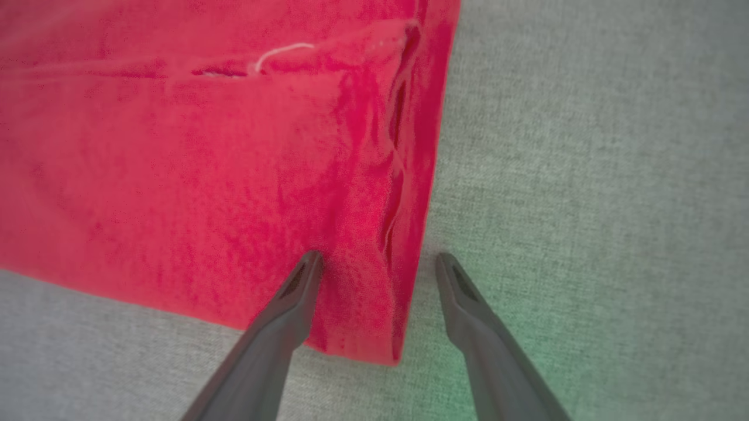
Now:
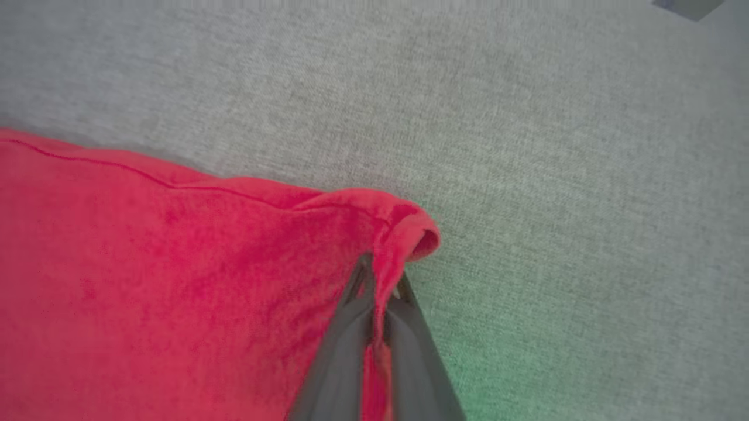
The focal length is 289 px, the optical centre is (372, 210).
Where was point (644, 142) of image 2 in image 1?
out of view
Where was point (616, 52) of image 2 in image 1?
out of view
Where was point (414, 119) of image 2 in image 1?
out of view
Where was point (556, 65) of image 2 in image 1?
out of view
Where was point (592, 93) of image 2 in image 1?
out of view
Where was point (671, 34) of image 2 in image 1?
out of view
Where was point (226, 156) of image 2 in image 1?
out of view
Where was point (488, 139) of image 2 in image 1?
out of view
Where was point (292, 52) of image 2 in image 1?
out of view
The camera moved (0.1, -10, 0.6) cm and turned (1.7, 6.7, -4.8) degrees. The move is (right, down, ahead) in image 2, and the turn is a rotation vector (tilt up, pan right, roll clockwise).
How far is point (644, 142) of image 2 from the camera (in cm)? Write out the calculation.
Same point in image 1: out of view, so can't triangulate
Depth by eye ≈ 13.2 cm
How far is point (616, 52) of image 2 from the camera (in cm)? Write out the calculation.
Same point in image 1: out of view, so can't triangulate
Depth by eye ≈ 13.9 cm
